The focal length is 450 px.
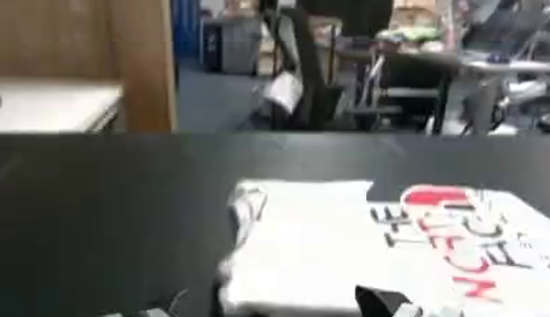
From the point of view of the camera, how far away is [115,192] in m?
0.524

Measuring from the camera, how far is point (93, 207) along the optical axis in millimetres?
482

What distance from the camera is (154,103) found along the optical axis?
127.5 cm

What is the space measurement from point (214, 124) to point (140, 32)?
287.6cm

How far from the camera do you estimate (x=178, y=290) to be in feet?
1.149

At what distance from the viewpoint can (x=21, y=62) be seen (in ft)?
4.595

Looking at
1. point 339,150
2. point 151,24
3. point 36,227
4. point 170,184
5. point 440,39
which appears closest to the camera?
point 36,227

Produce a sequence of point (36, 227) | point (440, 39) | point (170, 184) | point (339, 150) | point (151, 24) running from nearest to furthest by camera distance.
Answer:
point (36, 227)
point (170, 184)
point (339, 150)
point (151, 24)
point (440, 39)

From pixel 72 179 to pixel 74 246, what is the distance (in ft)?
0.570

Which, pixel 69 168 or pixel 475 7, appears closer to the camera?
pixel 69 168

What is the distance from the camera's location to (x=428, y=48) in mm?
2389

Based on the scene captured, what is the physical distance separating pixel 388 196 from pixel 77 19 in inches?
48.08

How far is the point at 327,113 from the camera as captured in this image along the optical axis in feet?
6.153

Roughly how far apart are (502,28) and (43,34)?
1.968 meters

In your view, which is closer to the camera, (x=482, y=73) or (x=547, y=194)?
(x=547, y=194)

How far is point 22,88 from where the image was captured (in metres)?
1.179

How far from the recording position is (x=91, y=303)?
0.327 meters

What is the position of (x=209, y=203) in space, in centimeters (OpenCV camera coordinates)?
(-7.5, 5.2, 50.7)

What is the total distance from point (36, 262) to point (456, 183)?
1.616 ft

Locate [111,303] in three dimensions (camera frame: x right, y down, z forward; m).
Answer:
(-0.123, 0.110, 0.328)

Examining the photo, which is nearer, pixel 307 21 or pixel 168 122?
pixel 168 122

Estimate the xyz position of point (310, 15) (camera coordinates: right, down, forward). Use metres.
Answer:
(0.207, -0.843, 2.766)

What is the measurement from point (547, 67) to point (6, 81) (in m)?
1.989
